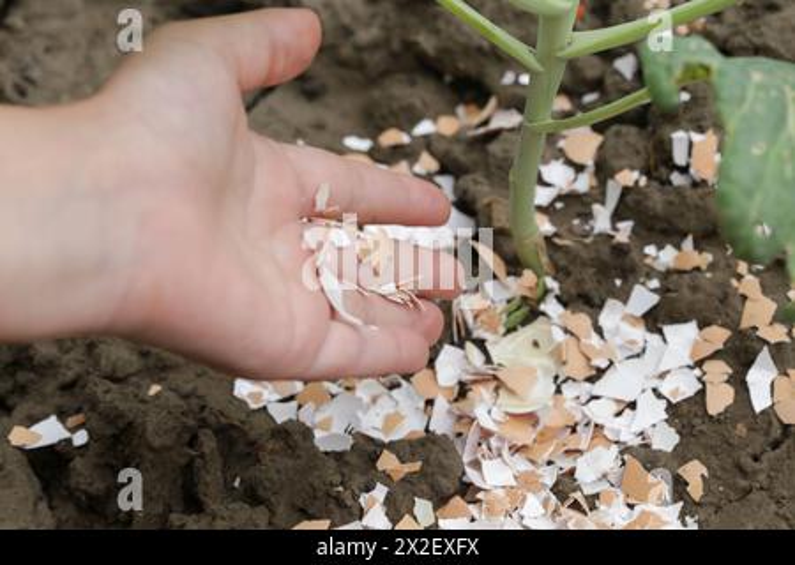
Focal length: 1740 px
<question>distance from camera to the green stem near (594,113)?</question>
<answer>I'd say 25.0 inches.</answer>
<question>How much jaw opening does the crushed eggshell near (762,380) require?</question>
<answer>It's about 0.4 inches across.</answer>
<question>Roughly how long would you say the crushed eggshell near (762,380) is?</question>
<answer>It's 1.0 inches long.</answer>
